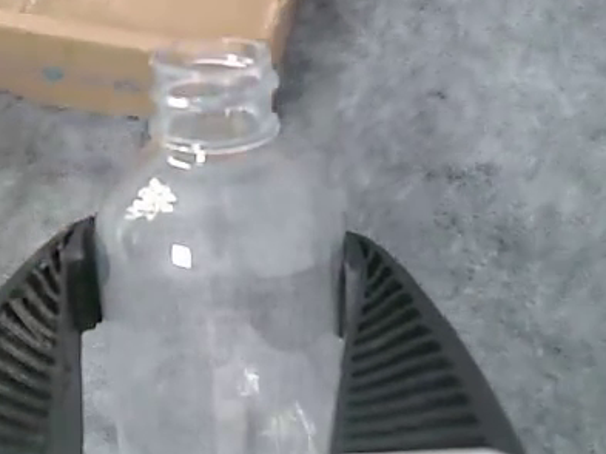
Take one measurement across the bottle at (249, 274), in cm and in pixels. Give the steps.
Physical size ≈ 4.2 cm
Opposite edges: (102, 274), (335, 274)
Size in pixels = 335 - 102 = 233 px
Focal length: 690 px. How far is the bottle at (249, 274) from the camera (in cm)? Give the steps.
Distance = focal length * physical size / size in pixels = 690 * 4.2 / 233 = 12.4 cm
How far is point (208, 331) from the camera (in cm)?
12.2
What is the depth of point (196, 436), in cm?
12.8
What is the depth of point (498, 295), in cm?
20.0
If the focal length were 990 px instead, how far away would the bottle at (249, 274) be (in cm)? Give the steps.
Distance = focal length * physical size / size in pixels = 990 * 4.2 / 233 = 17.8 cm
